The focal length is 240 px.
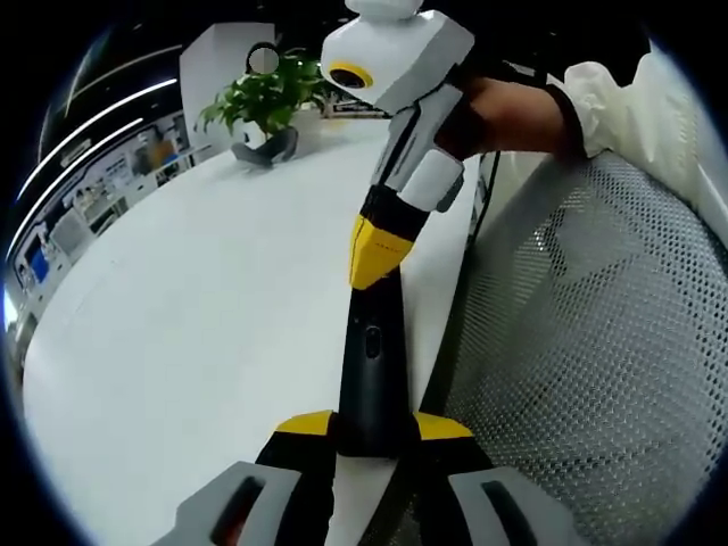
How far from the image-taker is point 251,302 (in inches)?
7.55

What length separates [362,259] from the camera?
5.52 inches

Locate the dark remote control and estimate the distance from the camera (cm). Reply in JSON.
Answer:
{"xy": [370, 375], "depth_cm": 11.4}

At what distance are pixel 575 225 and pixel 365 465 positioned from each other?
0.194 m

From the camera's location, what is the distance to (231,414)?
0.123m

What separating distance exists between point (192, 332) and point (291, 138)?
537 millimetres

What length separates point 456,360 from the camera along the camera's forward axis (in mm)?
156

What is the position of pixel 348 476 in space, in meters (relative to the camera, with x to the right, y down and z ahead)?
(-0.014, 0.099, 0.101)

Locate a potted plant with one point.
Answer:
(265,97)

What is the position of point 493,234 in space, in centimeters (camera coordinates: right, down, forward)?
(11.4, -5.5, 21.0)

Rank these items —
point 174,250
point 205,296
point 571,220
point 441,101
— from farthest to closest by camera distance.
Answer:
point 174,250 → point 205,296 → point 571,220 → point 441,101

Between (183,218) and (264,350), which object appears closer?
(264,350)

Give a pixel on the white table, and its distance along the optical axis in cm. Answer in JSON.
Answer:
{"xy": [205, 330], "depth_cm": 16.9}

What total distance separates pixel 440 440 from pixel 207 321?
7.98 inches

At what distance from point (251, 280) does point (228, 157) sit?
2.730ft

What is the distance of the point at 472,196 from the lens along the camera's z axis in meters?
0.333

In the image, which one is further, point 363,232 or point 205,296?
point 205,296

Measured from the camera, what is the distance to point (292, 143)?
49.6cm

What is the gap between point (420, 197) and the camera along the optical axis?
111mm

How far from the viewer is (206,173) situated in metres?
0.571
